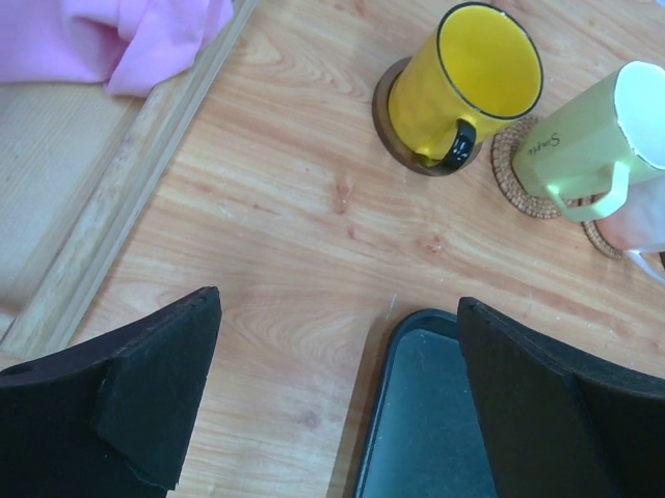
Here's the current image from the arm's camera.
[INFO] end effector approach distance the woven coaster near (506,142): 9.9 inches.
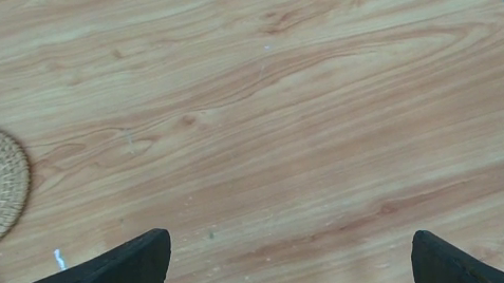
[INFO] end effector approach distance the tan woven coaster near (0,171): 4.7 inches.
